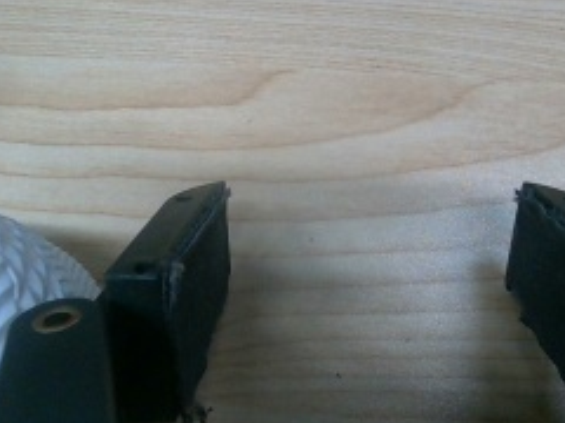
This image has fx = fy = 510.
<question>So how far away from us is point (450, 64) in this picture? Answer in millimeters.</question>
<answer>135 millimeters</answer>
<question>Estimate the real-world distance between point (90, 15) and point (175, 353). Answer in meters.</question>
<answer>0.127 meters</answer>
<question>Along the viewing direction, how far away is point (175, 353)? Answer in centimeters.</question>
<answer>7.0 centimeters</answer>
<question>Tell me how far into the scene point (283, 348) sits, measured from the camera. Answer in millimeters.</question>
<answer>104 millimeters</answer>
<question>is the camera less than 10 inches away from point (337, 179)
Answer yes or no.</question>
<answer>Yes</answer>
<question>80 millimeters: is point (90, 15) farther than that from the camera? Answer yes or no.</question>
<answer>Yes</answer>
